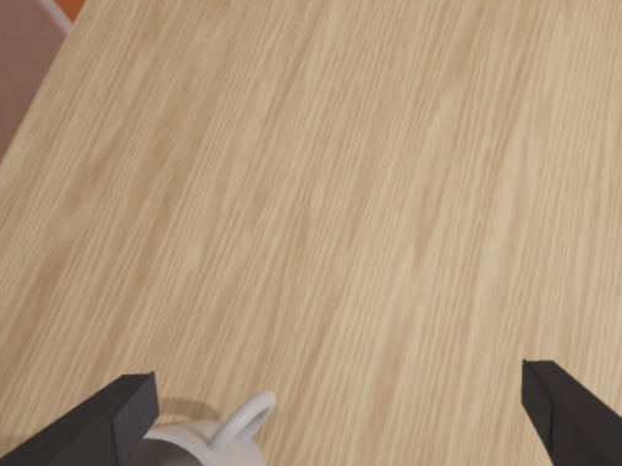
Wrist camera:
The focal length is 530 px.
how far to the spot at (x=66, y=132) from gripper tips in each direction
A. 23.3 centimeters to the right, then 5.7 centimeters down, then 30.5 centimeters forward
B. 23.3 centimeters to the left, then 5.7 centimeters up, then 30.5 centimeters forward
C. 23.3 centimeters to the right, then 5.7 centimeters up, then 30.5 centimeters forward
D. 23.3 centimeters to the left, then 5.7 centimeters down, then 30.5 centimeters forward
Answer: B
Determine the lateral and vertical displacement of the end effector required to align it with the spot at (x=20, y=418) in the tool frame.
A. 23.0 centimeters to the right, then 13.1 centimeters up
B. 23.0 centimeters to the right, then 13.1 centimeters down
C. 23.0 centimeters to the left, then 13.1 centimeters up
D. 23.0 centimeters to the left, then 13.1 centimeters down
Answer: D
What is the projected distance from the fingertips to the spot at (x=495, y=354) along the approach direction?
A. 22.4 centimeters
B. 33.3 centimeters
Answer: A
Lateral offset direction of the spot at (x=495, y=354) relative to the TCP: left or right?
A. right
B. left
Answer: A
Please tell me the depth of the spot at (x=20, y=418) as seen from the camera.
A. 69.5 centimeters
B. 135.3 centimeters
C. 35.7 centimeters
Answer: C
